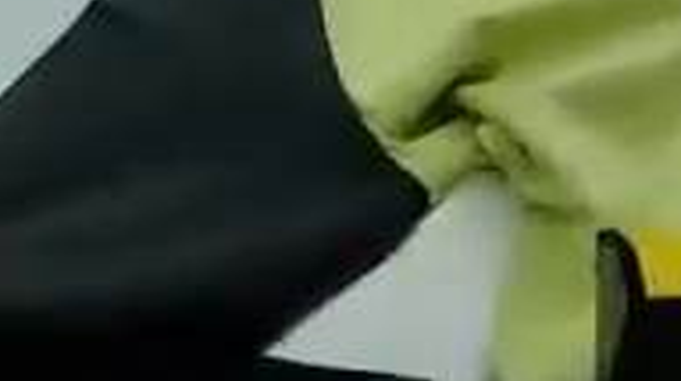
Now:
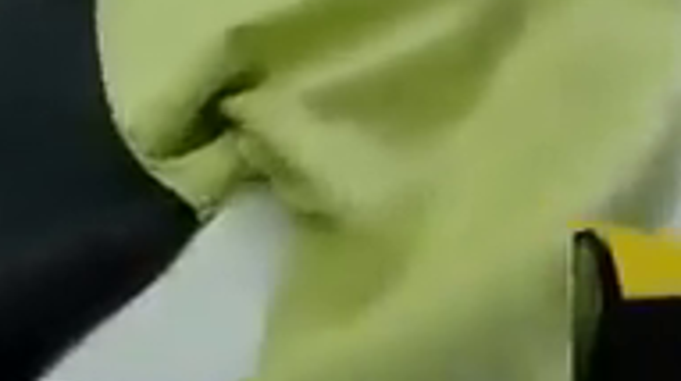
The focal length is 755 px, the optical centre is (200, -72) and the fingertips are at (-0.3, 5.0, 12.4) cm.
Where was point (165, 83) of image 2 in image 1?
[405, 66]
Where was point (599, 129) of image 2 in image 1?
out of view
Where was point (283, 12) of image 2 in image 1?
[523, 10]
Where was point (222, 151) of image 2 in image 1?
[454, 138]
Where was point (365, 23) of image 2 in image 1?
[588, 32]
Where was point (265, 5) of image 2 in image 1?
[504, 1]
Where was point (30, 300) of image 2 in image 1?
[257, 273]
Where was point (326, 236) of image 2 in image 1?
[553, 230]
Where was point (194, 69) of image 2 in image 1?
[435, 55]
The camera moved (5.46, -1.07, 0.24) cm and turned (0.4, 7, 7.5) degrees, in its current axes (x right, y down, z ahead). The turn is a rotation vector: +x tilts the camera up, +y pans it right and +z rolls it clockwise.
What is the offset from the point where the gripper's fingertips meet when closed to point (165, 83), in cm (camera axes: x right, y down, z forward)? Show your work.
In image 1: (405, 66)
Lens distortion: small
Without the rotation = (405, 66) rotated by (-0.4, -7, -7.5) degrees = (325, 46)
Parallax in x = 325 - 165 = 160 px
Pixels from centre = 325 - 200 = 125 px
Depth = (focal length · move right - pixels from centre · move ahead) / parallax = (755 · 5.46 - 125 · 0.24) / 160 = (4122.3 - 30) / 160 = 4092.3 / 160 = 25.6 cm
Right of the camera = (x - centre x) · depth / focal length = (165 - 200) · 25.6 / 755 = -1.2 cm
Down from the camera = (y - centre y) · depth / focal length = (83 - (-72)) · 25.6 / 755 = 5.3 cm
Offset = (right, down, depth) - fingertips = (-1.2, 5.3, 25.6) - (-0.3, 5.0, 12.4) = (-0.9, 0.3, 13.2) cm
Would closing now pinch that exact spot? no
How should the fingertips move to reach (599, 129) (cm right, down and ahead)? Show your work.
In image 1: out of view, so can't triangulate
Estimated depth ≈ 19.5 cm
Right of the camera ≈ 11.8 cm
Down from the camera ≈ 5.9 cm
Offset = (right, down, depth) - fingertips = (11.8, 5.9, 19.5) - (-0.3, 5.0, 12.4) = (12.1, 0.9, 7.1) cm
Would closing now pinch that exact spot? no
